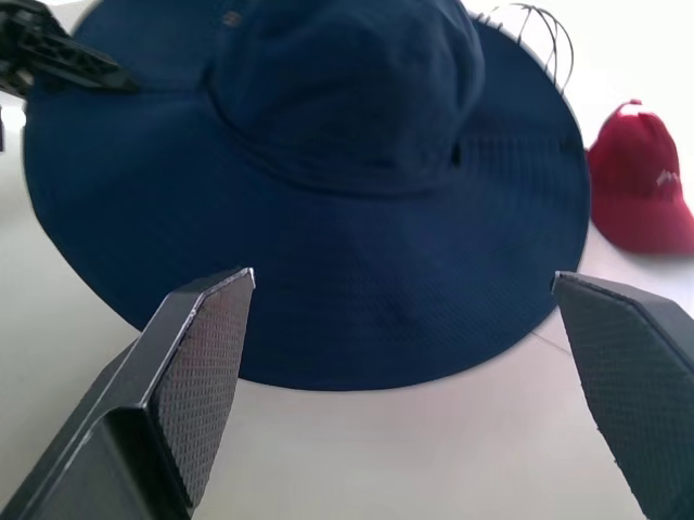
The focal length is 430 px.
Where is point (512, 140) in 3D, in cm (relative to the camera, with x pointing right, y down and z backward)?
(7.6, -5.3, -19.0)

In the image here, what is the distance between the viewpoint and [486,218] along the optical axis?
6.72 inches

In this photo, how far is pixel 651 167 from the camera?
0.37 m

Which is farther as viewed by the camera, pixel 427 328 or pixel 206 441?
pixel 427 328

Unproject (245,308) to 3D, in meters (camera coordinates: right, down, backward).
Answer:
(-0.022, 0.011, -0.098)

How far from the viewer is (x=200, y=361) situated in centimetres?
7.2

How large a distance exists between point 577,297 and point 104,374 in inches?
3.64

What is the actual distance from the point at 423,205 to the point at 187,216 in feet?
0.28

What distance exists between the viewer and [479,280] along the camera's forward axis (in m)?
0.15

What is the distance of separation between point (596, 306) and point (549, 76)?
15.4cm

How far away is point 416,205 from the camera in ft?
0.53

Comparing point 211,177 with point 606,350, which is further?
point 211,177

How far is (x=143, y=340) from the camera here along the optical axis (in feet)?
0.22

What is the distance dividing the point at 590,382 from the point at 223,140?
0.14 metres

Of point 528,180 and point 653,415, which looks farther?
point 528,180

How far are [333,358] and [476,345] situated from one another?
4.8 centimetres

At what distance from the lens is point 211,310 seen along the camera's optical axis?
3.05 inches

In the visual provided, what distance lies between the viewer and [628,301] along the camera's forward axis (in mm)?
77

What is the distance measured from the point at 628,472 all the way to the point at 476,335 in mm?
69

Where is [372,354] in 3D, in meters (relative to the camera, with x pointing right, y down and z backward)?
(0.010, 0.030, -0.134)

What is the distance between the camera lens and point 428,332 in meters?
0.14
